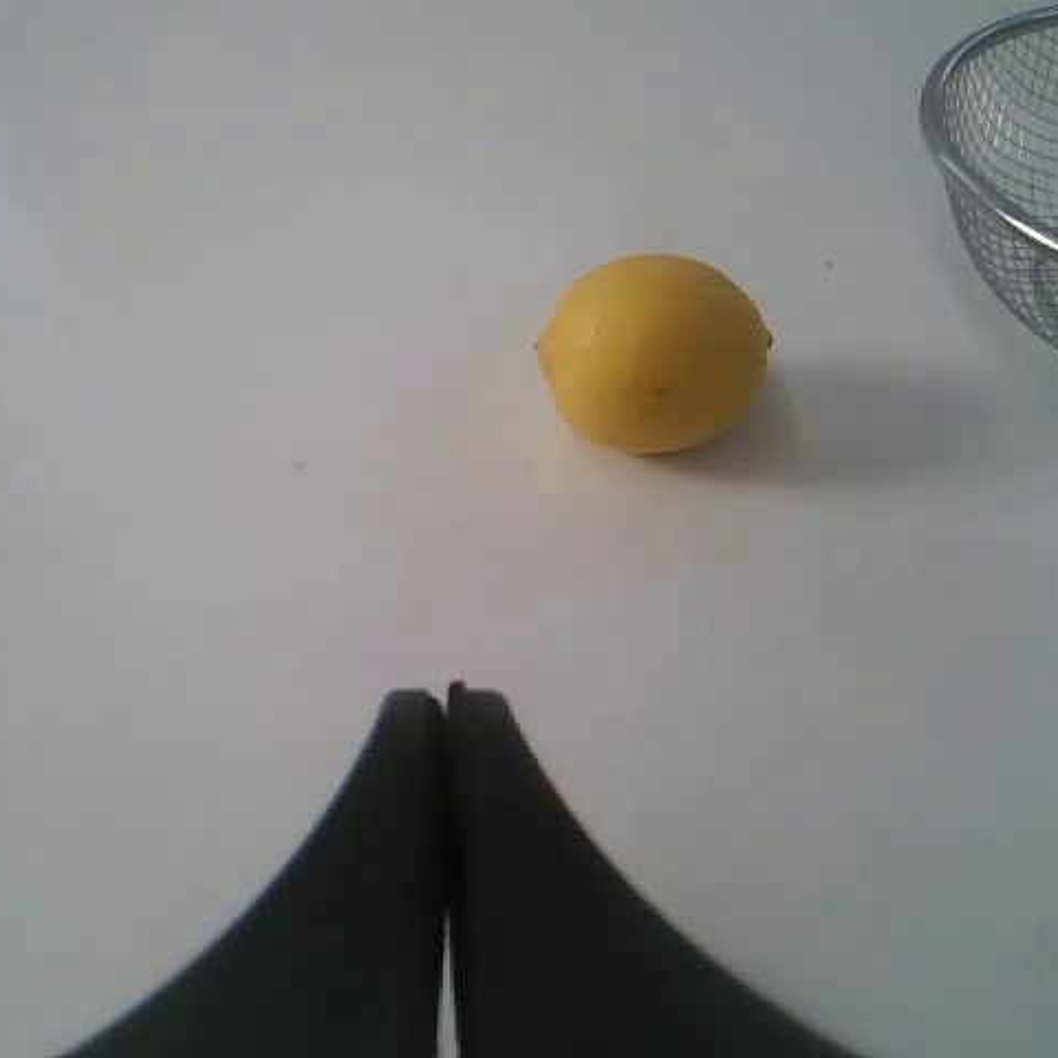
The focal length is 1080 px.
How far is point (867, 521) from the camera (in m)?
0.299
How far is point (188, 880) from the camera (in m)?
0.230
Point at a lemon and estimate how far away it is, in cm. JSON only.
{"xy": [653, 353], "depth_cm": 28.1}
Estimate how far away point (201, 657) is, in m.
0.273
